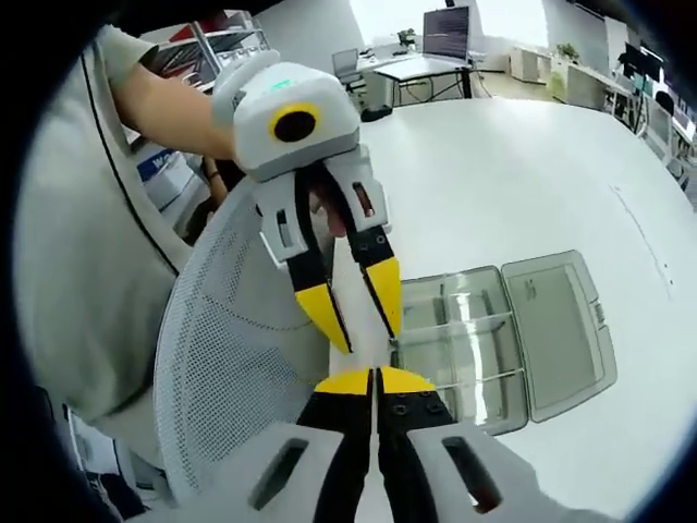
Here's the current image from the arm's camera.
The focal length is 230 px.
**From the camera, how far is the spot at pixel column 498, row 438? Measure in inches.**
The depth is 5.9 inches.

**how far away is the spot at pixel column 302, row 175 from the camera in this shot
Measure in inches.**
Around 5.9 inches.

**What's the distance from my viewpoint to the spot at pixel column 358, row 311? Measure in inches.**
About 10.9 inches.

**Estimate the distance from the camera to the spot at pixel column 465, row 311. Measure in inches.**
That's 9.3 inches.

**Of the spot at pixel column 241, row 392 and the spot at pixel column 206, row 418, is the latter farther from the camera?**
No

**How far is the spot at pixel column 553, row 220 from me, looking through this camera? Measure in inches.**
Roughly 10.1 inches from the viewpoint.

